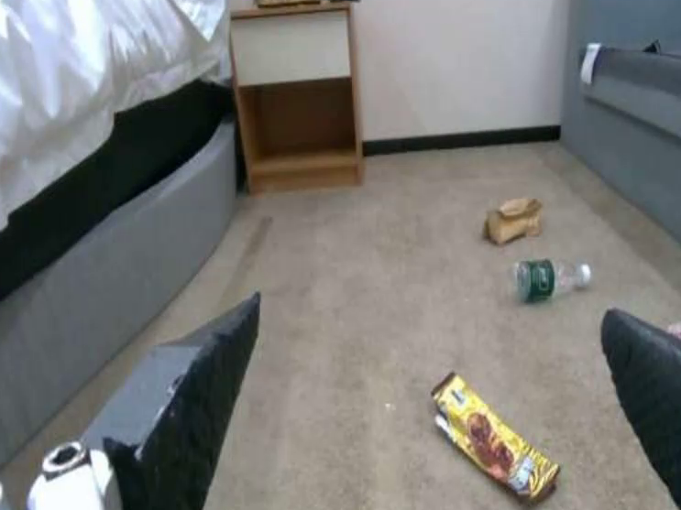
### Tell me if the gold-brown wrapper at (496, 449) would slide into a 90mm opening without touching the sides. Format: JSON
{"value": true}

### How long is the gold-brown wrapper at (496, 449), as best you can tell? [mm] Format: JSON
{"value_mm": 207}

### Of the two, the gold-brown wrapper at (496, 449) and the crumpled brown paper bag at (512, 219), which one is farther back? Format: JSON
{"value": "crumpled brown paper bag"}

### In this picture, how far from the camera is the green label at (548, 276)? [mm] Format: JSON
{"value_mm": 896}

